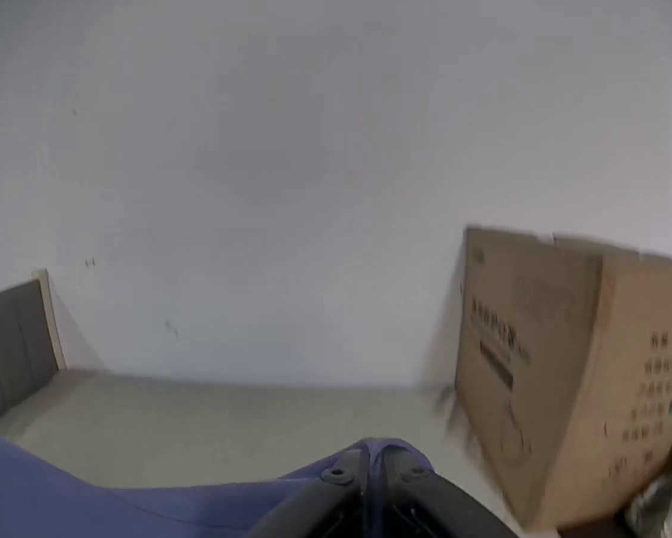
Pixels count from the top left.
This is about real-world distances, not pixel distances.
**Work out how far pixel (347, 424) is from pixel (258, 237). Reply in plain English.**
Measured in 3D, the distance from pixel (347, 424) to pixel (258, 237) is 57.3 centimetres.

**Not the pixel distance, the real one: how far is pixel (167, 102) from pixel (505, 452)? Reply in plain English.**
The 3D distance between pixel (167, 102) and pixel (505, 452) comes to 130.7 centimetres.

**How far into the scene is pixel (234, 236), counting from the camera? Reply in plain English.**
Pixel (234, 236) sits 98.1 centimetres from the camera.

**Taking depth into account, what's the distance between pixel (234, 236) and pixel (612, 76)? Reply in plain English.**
The Euclidean distance from pixel (234, 236) to pixel (612, 76) measures 136.8 centimetres.

